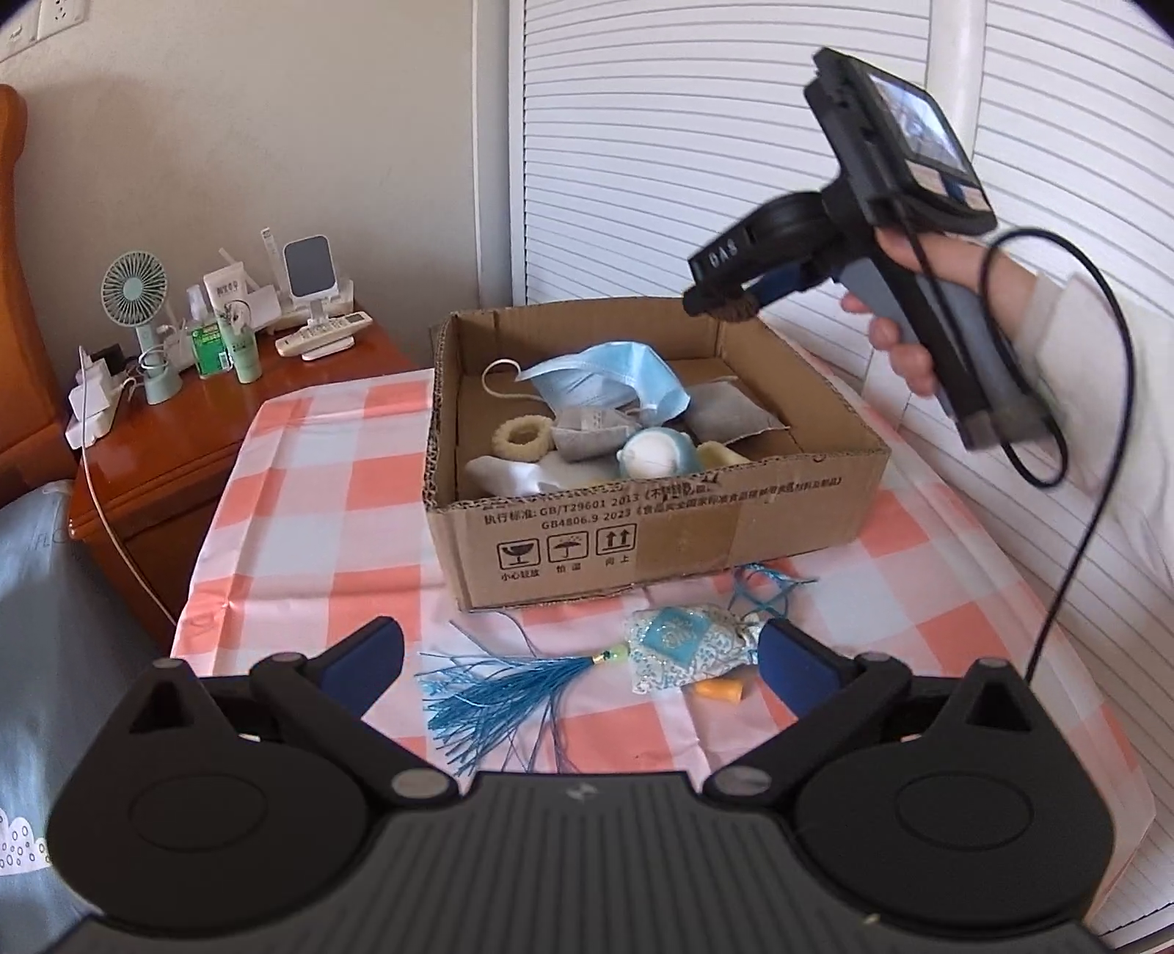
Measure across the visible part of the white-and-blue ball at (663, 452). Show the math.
Physical size ≈ 4.7 cm
Opposite edges: (616, 457), (697, 449)
Size in pixels = √((697 - 616)² + (457 - 449)²) = 81 px
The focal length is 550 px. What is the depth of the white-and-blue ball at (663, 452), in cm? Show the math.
Depth = focal length · physical size / size in pixels = 550 · 4.7 / 81 = 31.9 cm
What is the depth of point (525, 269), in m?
1.001
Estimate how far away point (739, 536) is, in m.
0.290
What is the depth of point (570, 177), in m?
0.782
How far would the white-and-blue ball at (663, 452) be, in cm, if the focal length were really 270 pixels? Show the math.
Depth = focal length · physical size / size in pixels = 270 · 4.7 / 81 = 15.7 cm
